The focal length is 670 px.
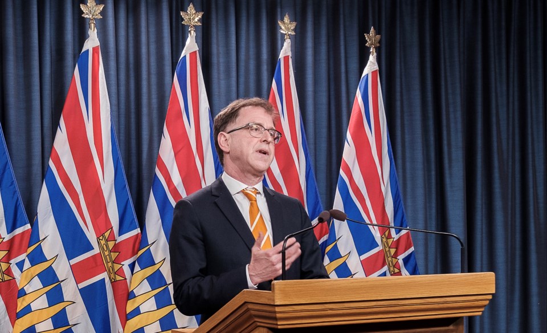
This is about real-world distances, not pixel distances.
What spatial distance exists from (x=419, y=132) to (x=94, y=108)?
223 centimetres

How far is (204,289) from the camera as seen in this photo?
81.4 inches

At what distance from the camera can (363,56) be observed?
4.71 m

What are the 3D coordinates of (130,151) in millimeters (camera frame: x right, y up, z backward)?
(-861, 88, -4059)

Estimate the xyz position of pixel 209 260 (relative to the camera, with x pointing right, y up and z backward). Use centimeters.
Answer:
(-22, -32, -231)

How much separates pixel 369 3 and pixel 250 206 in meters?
2.66

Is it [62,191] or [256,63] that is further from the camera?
[256,63]

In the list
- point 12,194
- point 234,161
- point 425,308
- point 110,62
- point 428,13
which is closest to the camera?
point 425,308

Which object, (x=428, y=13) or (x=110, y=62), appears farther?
(x=428, y=13)

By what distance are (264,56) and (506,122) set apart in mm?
1818

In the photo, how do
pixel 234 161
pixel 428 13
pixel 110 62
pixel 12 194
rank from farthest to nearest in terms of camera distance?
pixel 428 13 → pixel 110 62 → pixel 12 194 → pixel 234 161

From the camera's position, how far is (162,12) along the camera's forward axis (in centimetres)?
417

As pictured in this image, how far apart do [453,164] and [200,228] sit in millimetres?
2784

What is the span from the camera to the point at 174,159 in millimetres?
3723

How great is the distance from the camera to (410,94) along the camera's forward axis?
470 cm

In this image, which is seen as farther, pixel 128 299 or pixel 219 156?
pixel 128 299

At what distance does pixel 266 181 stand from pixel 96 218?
1014mm

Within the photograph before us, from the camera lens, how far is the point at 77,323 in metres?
3.41

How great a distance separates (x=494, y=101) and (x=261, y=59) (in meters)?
1.70

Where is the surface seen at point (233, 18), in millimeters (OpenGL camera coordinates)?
(-256, 957, -4352)

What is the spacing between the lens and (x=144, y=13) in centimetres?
412

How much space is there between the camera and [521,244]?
4.78 metres

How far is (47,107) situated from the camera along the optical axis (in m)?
3.88
